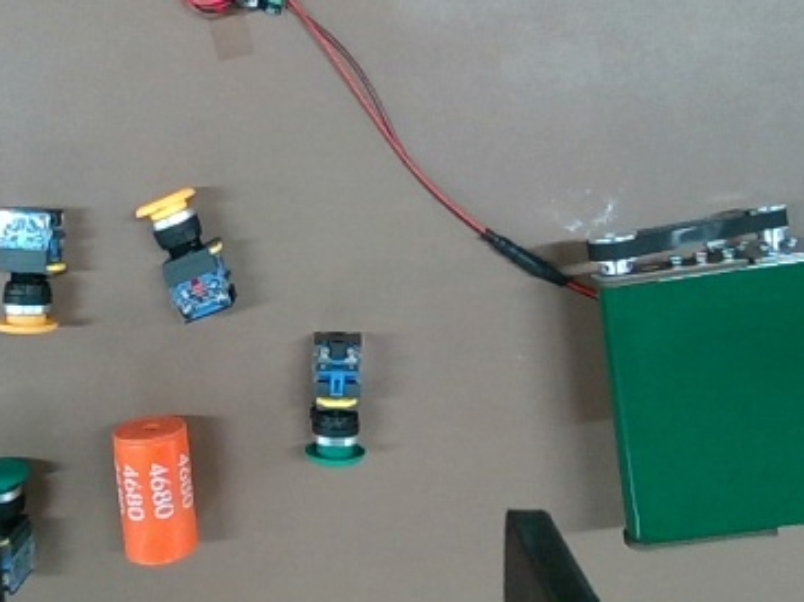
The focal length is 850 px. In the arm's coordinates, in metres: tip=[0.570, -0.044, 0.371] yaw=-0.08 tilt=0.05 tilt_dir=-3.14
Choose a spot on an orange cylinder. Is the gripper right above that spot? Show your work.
Orange cylinder: pixel (157, 510)
Going straight down, the gripper lands at: (329, 254)
Gap right in the picture ≈ -0.105 m
Gap up in the picture ≈ -0.150 m
Picture right, in the arm's axes = (cos(yaw), sin(yaw)) = (cos(-0.08), sin(-0.08)) = (0.997, -0.080)
Picture up, in the arm's axes = (-sin(yaw), cos(yaw)) = (0.080, 0.997)
Move = gap right * picture right + gap up * picture up = -0.105 * (0.997, -0.080) + (-0.150) * (0.080, 0.997) = (-0.117, -0.141) m
Goal = tip + move = (0.570, -0.044) + (-0.117, -0.141) = (0.453, -0.185) m
Length of the move = sqrt((-0.117)^2 + (-0.141)^2) = 0.183 m
Lined up (within 0.02 m)? 0.183 >= 0.02, so no
